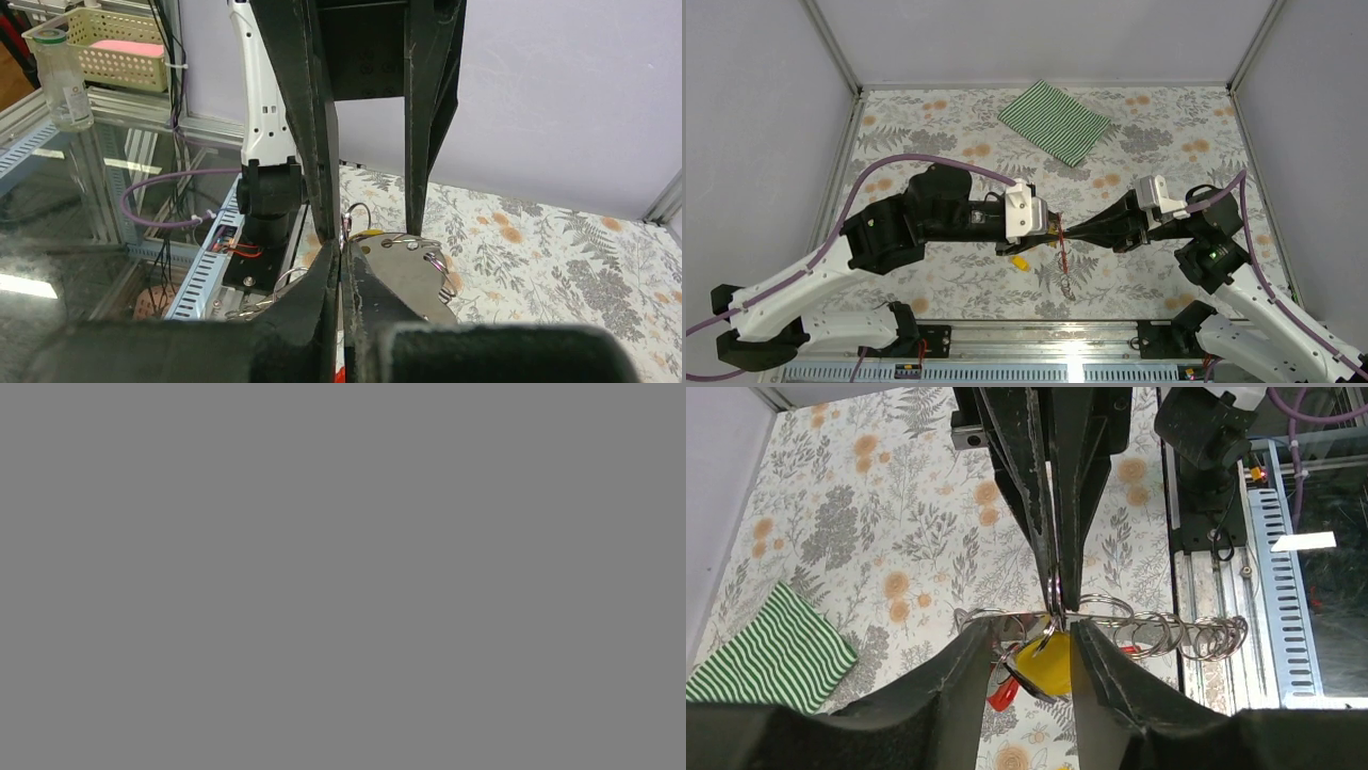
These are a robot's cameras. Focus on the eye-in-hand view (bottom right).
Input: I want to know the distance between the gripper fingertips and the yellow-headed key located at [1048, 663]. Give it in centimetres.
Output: My estimate: 1.9 centimetres.
